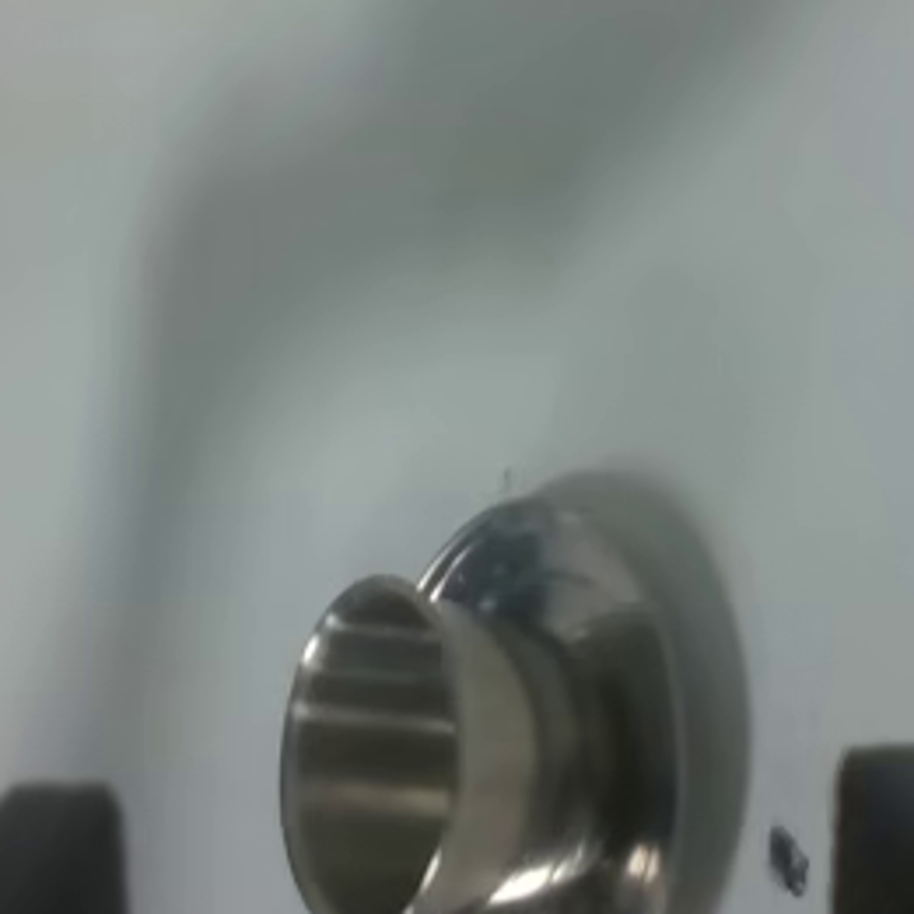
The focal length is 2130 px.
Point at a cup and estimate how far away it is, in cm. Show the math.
Location: (435, 775)
Opposite edges: (306, 900), (548, 646)
Apparent size = √((548 - 306)² + (900 - 646)²) = 351 px
Actual size ≈ 5.7 cm
Depth = focal length × actual size / apparent size = 2130 × 5.7 / 351 = 34.6 cm
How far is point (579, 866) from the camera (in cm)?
33.7
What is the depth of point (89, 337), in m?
0.599
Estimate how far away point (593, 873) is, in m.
0.338
